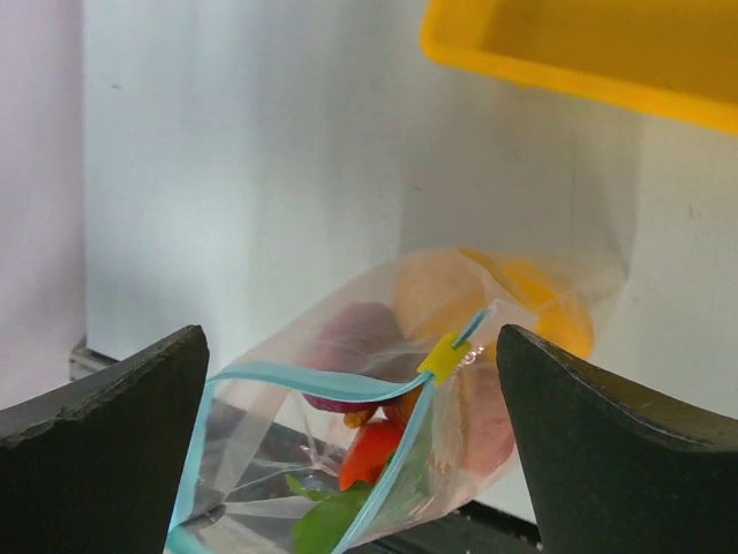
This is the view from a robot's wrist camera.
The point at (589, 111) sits 33 cm from the camera.
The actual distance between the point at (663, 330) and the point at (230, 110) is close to 45 cm.
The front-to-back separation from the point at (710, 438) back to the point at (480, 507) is 32 cm.
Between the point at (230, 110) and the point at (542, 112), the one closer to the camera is the point at (542, 112).
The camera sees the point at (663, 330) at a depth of 31 cm.
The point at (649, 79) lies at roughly 31 cm from the camera.
